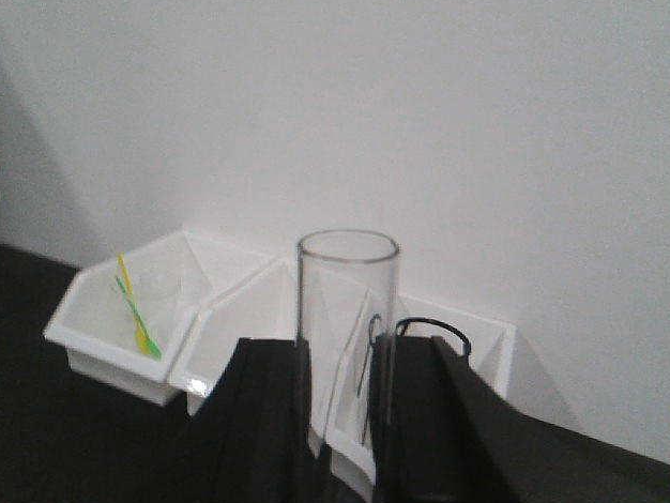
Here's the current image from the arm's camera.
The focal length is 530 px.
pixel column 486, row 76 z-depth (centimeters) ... 56
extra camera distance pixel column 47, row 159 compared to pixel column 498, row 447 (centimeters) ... 74
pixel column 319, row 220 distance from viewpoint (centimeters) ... 68
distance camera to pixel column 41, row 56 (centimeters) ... 76
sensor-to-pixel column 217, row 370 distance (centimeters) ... 59
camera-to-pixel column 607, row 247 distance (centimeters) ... 57
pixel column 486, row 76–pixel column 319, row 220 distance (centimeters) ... 26
